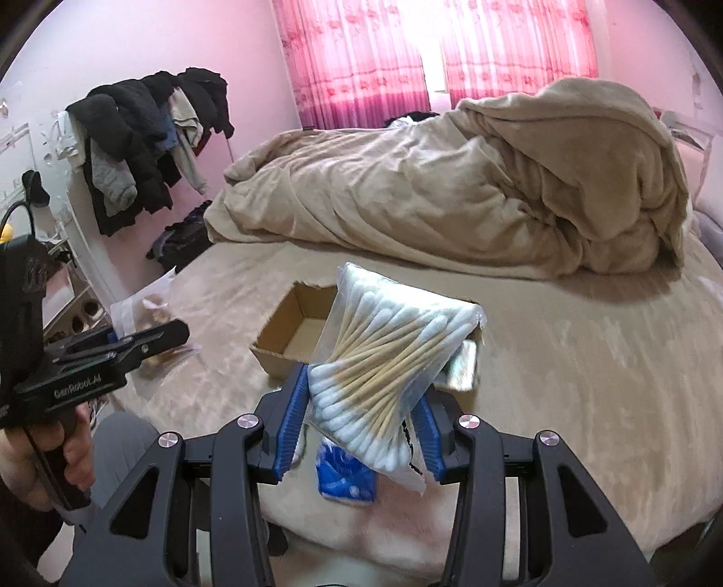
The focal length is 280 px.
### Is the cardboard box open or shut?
The cardboard box is open at the top.

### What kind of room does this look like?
A bedroom.

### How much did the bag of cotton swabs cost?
I can't tell what the cotton swabs cost from the photo.

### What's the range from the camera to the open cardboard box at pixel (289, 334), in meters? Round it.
0.38

